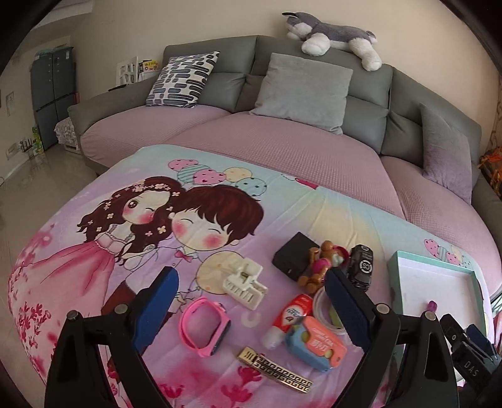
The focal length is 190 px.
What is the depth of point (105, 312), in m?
0.161
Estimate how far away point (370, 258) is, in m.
0.205
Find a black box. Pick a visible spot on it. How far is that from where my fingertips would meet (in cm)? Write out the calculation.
Where the fingertips would meet: pixel (249, 266), depth: about 13.1 cm
Black box: pixel (291, 260), depth: about 22.0 cm
Forward = object depth - fingertip depth = 22.0 - 13.1 = 8.9 cm
Right of the fingertips: about 4.9 cm
Down from the fingertips: about 1.7 cm
Total distance = sqrt(forward^2 + right^2 + down^2) = sqrt(8.9^2 + 4.9^2 + 1.7^2) = 10.3 cm
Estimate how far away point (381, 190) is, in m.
0.425
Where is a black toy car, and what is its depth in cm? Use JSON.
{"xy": [360, 268], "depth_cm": 19.5}
